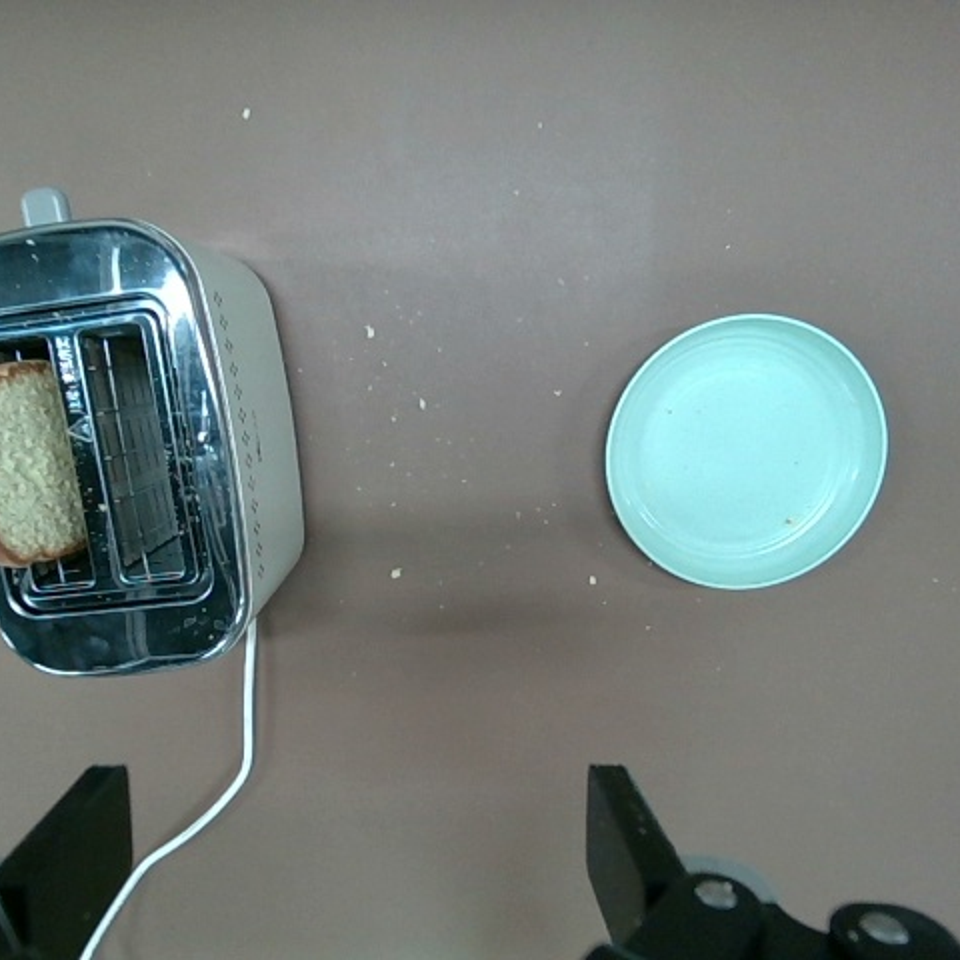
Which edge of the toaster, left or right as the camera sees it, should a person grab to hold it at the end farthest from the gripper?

Left

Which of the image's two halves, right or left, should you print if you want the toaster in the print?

Left

